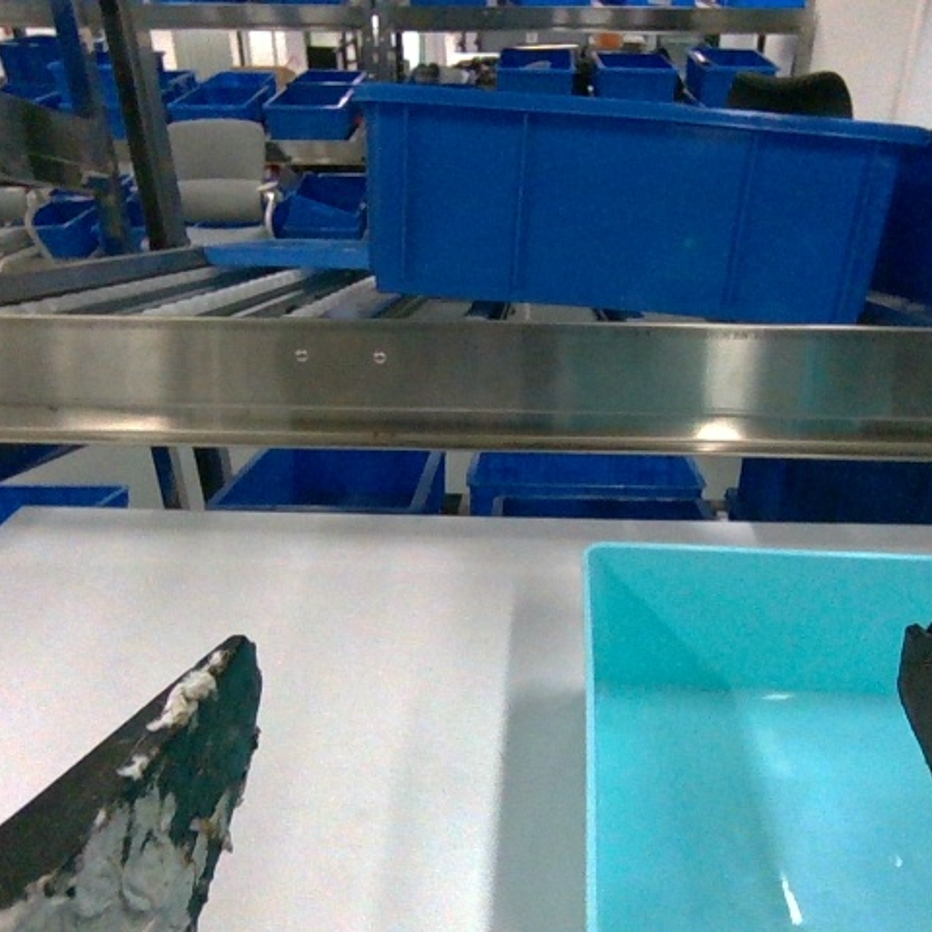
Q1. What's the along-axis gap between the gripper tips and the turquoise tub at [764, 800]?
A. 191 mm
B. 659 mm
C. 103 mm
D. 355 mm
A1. A. 191 mm

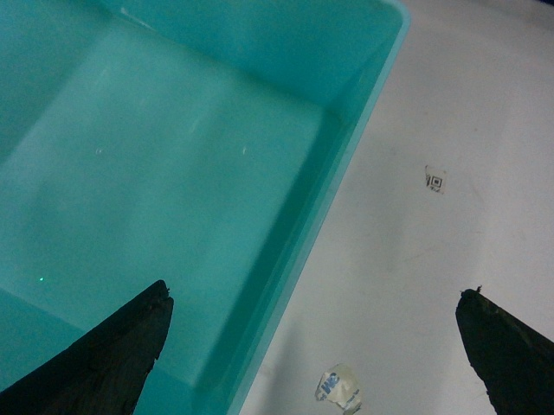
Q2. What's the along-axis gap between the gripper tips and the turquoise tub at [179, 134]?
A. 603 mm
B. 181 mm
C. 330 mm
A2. B. 181 mm

